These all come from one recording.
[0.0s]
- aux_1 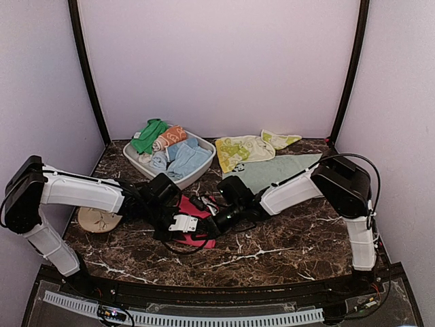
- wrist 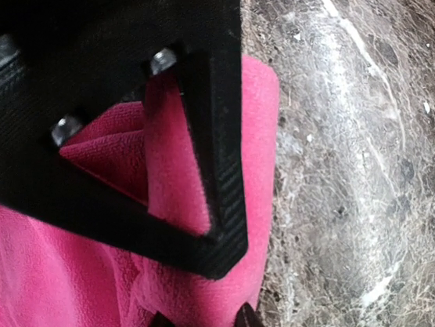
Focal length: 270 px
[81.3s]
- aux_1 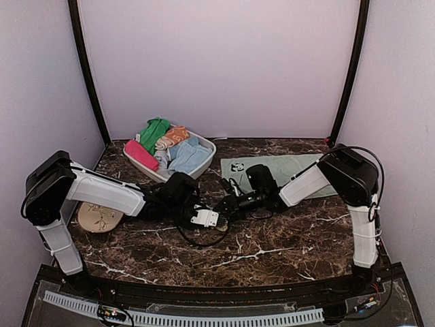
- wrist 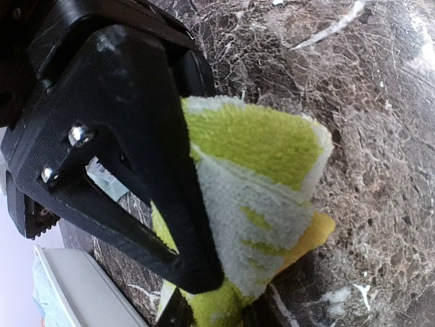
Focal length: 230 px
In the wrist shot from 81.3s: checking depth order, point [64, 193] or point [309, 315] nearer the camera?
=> point [64, 193]
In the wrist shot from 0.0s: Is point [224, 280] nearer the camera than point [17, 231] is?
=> yes
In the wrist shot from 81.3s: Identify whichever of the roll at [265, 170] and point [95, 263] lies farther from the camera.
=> point [95, 263]
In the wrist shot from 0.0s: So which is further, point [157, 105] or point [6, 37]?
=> point [157, 105]
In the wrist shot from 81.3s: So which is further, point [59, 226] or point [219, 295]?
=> point [59, 226]
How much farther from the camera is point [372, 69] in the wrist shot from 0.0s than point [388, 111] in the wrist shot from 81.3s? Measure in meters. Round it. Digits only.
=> 0.03
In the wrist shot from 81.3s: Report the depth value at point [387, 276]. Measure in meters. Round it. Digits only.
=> 0.08
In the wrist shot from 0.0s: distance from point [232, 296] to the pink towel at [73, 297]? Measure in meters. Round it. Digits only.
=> 0.09
